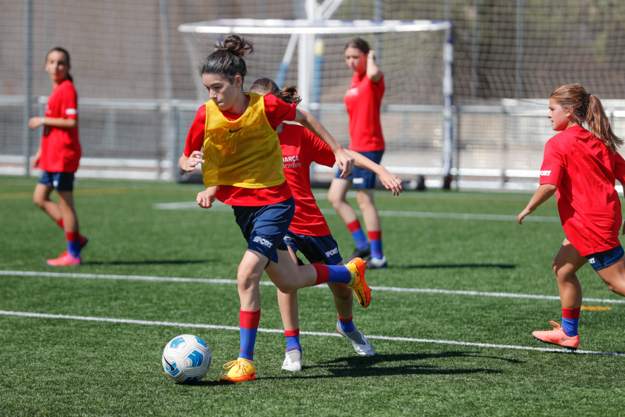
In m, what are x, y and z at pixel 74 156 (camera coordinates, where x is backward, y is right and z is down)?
(-14.01, -2.35, -0.52)

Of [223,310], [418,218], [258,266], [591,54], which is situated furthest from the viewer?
[591,54]

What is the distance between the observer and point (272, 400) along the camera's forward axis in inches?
254

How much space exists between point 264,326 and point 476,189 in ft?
71.8

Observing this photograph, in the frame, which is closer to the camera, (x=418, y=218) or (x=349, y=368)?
(x=349, y=368)

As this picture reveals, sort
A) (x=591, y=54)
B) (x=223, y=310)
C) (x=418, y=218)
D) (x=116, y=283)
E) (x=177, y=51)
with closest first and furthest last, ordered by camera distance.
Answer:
(x=223, y=310) → (x=116, y=283) → (x=418, y=218) → (x=591, y=54) → (x=177, y=51)

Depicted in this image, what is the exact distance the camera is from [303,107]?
3131cm

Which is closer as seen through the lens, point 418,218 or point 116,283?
point 116,283

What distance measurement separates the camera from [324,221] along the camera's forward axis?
27.1 feet

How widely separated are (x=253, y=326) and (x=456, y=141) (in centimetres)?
2466

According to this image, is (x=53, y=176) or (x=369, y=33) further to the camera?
(x=369, y=33)

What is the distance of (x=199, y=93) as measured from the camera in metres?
36.0

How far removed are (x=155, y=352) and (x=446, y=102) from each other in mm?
22445

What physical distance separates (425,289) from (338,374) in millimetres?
4560

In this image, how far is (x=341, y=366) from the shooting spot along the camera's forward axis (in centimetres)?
770

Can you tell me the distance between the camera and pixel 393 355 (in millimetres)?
8164

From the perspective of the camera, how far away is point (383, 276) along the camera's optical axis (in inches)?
512

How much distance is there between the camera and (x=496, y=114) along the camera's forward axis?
3116 cm

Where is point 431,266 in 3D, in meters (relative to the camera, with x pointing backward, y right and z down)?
(-13.99, 1.17, 0.57)

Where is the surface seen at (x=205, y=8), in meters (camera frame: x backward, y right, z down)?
(-48.97, -3.70, -6.91)

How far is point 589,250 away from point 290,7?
3625 centimetres

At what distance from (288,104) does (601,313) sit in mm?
3736

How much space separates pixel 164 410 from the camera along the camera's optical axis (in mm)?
6211
